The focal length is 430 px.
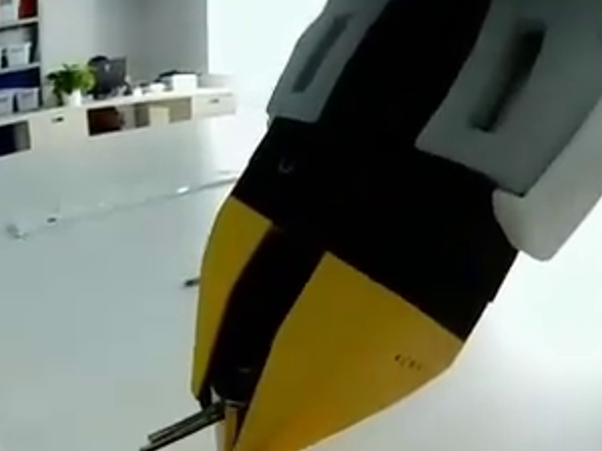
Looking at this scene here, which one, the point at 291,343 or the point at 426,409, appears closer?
the point at 291,343

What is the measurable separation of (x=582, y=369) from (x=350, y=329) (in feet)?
0.652

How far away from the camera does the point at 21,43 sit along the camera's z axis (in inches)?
150.31

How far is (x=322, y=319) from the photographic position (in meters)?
0.069

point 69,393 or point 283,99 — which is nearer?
point 283,99

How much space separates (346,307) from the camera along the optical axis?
0.223 feet

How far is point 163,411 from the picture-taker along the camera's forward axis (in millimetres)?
149

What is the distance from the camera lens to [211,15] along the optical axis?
4006 millimetres

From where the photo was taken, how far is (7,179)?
1.770 ft

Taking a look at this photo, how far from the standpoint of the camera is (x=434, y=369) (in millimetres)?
70

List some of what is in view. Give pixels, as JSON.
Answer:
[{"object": "thin cotter pin", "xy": [179, 431]}]

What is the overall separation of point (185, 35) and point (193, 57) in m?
0.317

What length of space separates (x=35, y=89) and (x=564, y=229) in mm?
5140

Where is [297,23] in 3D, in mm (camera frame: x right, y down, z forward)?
(30, -1714, 3307)

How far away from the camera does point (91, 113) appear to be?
10.564 ft

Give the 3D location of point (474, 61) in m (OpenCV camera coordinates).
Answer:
(0.031, -0.030, 0.067)

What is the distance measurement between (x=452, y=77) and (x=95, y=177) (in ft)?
1.735

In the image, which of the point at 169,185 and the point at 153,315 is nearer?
the point at 153,315
